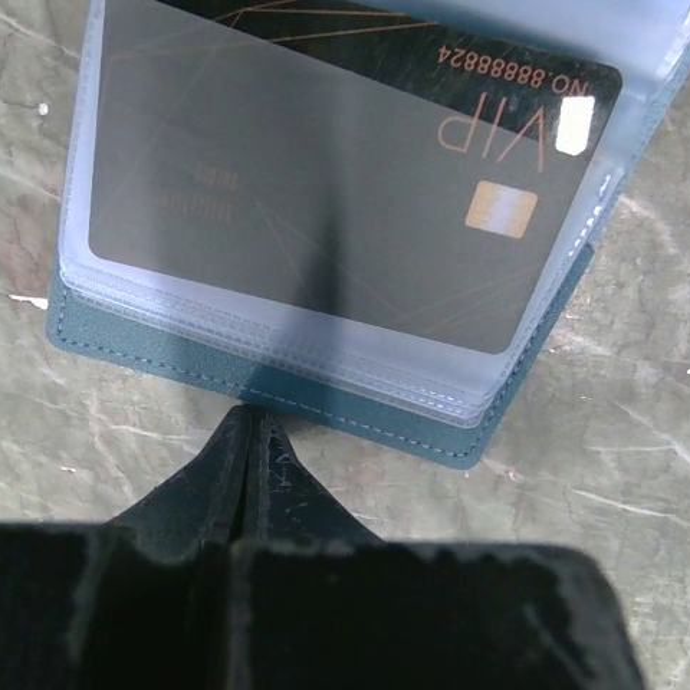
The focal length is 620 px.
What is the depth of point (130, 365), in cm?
14.4
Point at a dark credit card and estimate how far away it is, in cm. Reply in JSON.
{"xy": [345, 147], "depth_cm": 10.9}
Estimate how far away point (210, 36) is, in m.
0.103
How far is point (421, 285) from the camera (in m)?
0.119
